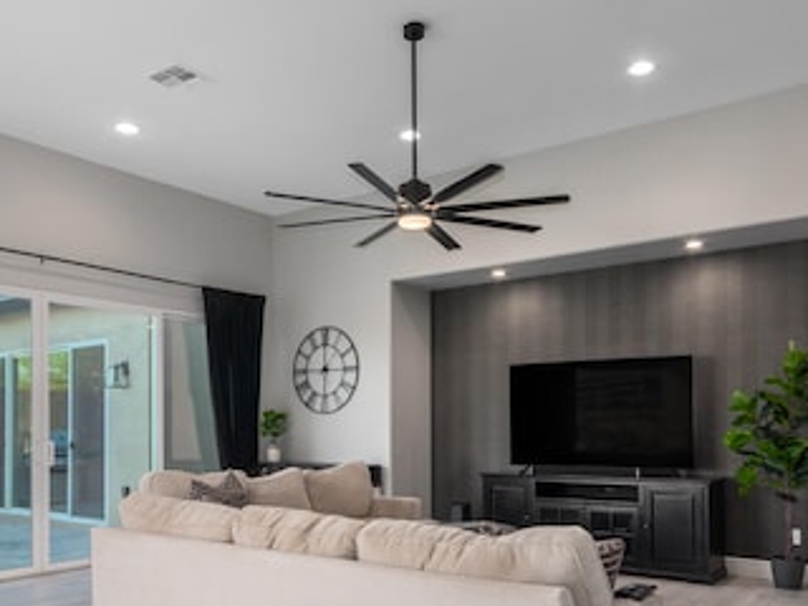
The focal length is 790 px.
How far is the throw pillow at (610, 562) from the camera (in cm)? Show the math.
Opposite edges: (601, 537), (614, 589)
Real span: about 17.9 cm
Span in the image = sqrt((614 - 601)^2 + (589 - 537)^2) = 54 px
Depth = focal length * real span / span in the image = 790 * 17.9 / 54 = 261.9 cm
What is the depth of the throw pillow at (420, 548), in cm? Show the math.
Opposite edges: (357, 535), (469, 540)
Real span: about 36.7 cm
Span in the image = sqrt((469 - 357)^2 + (540 - 535)^2) = 112 px
Depth = focal length * real span / span in the image = 790 * 36.7 / 112 = 258.9 cm
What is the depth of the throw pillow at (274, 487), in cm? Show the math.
Opposite edges: (246, 487), (306, 487)
Real span: about 35.3 cm
Span in the image = 306 - 246 = 60 px
Depth = focal length * real span / span in the image = 790 * 35.3 / 60 = 464.8 cm
